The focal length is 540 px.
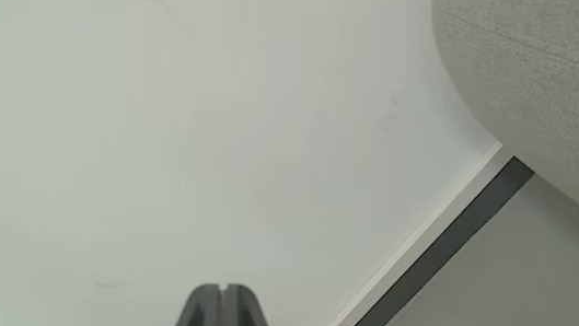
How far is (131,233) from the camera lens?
626 mm

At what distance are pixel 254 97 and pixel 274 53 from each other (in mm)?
50

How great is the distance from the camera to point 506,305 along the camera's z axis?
0.631 m

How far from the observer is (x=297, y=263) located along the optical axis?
2.273ft

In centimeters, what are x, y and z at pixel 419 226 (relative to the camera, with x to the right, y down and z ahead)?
(16.7, 8.4, 70.9)

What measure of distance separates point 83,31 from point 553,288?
22.14 inches

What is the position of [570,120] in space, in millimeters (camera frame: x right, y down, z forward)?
(146, -21, 302)

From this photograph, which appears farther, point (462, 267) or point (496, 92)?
point (462, 267)

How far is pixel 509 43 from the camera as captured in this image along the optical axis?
34.3cm

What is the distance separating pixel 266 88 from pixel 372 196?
7.64 inches

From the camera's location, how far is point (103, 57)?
21.48 inches

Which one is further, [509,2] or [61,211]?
[61,211]

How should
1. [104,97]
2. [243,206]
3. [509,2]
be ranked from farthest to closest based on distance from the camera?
[243,206]
[104,97]
[509,2]

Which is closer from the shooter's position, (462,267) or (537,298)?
(537,298)

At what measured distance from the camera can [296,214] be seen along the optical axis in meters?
0.664

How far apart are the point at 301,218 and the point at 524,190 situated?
0.282m

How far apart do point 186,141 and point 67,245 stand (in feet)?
0.645

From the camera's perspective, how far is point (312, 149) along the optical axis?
0.634m

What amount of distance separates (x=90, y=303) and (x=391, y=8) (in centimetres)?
49.5

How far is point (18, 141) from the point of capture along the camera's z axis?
0.558 m

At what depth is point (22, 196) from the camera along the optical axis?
0.580 m

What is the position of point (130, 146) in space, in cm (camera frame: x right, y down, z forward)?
(-17.7, -2.0, 58.7)

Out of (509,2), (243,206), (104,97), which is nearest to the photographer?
(509,2)
